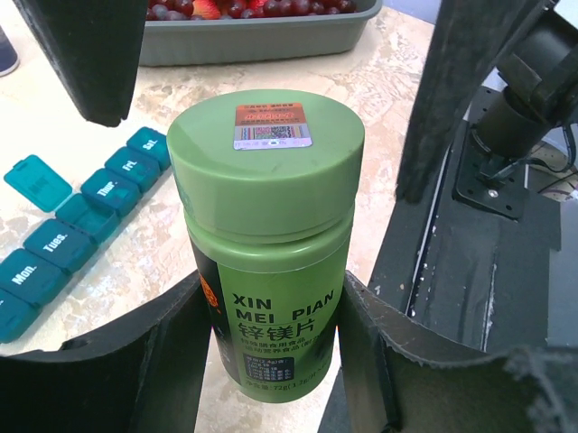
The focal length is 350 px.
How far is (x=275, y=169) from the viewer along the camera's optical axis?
0.074m

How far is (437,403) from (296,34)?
16.90 inches

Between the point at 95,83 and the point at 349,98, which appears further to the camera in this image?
the point at 349,98

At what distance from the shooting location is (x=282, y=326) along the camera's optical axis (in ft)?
0.343

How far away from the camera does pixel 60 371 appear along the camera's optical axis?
4.8cm

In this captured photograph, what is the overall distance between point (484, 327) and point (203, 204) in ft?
0.944

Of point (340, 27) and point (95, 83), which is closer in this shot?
point (95, 83)

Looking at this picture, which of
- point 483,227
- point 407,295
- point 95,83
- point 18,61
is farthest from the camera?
point 18,61

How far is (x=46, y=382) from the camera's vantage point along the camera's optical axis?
4.6 centimetres

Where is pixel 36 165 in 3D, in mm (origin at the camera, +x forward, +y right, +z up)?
(259, -192, 40)

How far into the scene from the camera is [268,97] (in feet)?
0.338

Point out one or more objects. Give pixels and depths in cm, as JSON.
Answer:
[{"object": "green cap", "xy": [266, 153], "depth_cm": 7.9}]

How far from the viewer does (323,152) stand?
0.080m

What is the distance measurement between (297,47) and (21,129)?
307mm

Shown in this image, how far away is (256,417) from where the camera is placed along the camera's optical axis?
9.35 inches

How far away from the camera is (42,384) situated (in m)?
0.046

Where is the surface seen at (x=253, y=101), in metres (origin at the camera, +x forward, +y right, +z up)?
(0.101, -0.012, 0.034)
